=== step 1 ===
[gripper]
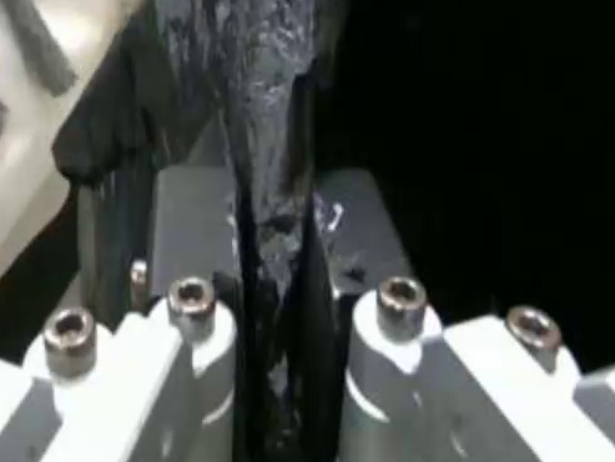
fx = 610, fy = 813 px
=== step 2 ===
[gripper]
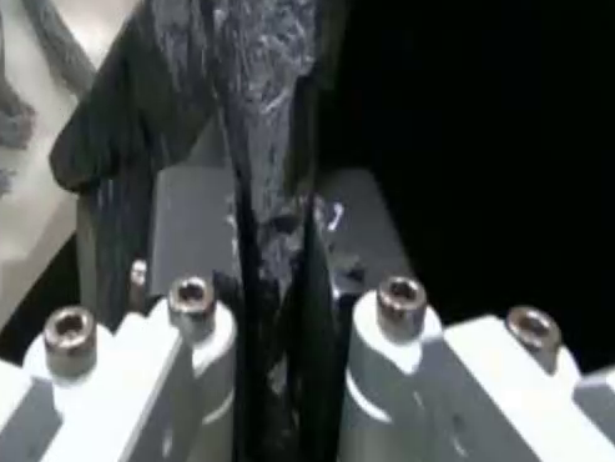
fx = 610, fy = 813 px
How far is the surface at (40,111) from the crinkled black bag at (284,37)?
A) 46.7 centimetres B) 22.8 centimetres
B) 22.8 centimetres
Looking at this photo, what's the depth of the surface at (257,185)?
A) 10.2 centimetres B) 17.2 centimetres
A) 10.2 centimetres
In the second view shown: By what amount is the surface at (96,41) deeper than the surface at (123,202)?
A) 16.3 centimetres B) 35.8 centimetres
A) 16.3 centimetres
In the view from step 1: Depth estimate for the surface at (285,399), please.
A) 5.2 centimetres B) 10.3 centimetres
B) 10.3 centimetres
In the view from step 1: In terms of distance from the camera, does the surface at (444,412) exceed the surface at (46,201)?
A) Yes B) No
B) No
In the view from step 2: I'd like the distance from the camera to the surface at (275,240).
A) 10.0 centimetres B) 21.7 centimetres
A) 10.0 centimetres
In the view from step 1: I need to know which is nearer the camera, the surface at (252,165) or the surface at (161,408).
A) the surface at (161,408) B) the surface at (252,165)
A) the surface at (161,408)
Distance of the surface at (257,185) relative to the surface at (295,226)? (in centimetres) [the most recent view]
0.8 centimetres
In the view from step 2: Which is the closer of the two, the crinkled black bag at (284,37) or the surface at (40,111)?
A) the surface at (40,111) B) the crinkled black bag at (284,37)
B) the crinkled black bag at (284,37)
